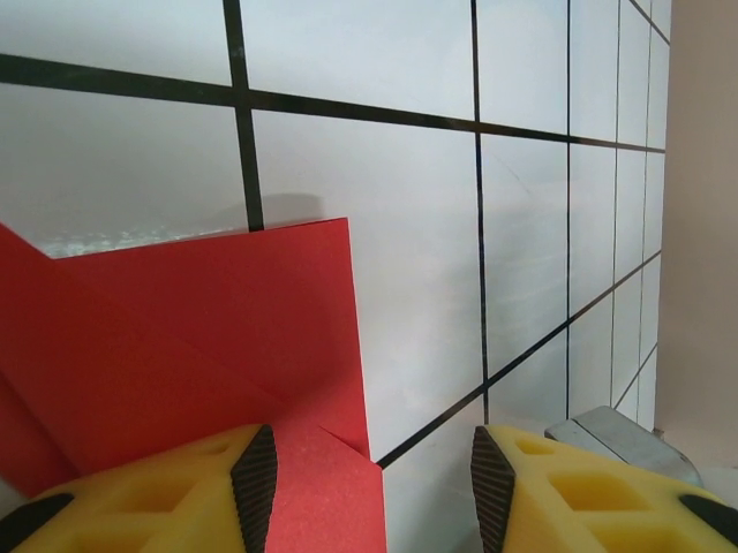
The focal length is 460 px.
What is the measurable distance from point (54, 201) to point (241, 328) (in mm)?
39

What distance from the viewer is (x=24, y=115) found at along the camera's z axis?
0.07m

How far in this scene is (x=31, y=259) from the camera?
0.215 ft

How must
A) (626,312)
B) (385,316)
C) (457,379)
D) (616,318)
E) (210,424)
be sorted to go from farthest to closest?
(626,312) → (616,318) → (457,379) → (385,316) → (210,424)

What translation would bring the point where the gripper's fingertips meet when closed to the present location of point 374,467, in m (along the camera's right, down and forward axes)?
(0.001, 0.019, 0.034)

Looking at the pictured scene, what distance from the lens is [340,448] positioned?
0.383 feet

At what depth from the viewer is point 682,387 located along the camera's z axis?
536 millimetres

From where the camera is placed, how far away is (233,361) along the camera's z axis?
3.62 inches

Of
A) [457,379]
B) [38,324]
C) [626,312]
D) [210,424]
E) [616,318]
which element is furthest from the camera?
[626,312]

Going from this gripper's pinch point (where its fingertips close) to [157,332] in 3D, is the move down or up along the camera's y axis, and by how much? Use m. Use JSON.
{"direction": "up", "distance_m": 0.025}

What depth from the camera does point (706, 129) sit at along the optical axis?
0.48m

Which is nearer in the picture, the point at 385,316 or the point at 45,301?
the point at 45,301

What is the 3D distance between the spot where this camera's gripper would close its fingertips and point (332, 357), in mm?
26

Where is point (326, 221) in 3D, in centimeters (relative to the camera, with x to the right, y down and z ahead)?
(-1.0, -1.4, 10.9)

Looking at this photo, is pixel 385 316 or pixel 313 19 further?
pixel 385 316

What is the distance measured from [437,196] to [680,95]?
493 millimetres

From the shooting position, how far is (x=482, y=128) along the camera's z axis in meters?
0.17

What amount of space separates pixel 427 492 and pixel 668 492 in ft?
0.34

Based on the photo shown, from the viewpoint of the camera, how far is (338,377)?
11.5cm

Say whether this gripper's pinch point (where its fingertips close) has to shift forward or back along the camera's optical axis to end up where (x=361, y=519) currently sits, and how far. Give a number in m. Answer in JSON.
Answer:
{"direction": "forward", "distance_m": 0.031}

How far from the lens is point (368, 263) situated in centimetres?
12.5

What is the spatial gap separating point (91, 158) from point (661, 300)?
604mm

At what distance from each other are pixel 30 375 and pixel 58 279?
0.57 inches

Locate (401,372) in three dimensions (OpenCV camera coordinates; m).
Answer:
(0.011, 0.029, 0.140)

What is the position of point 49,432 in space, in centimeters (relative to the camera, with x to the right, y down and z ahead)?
(-4.9, 2.4, 7.0)

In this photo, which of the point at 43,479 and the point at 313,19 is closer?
the point at 43,479

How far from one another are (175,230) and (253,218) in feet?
0.06
